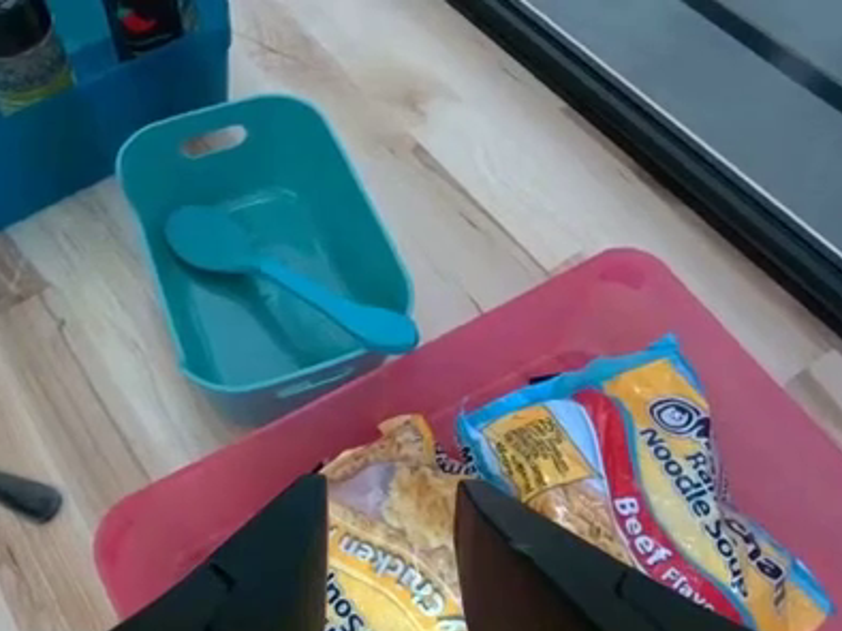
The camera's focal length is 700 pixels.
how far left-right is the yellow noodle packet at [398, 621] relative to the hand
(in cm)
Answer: Looks like 1.4 cm to the right.
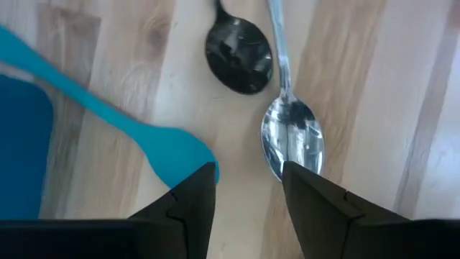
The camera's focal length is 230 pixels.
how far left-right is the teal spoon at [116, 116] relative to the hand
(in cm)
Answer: Looks like 8.3 cm to the left.
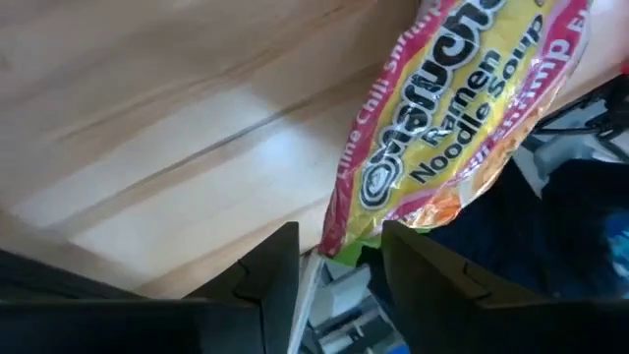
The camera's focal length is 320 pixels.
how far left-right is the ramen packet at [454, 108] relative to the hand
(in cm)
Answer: Looks like 3.9 cm to the right.
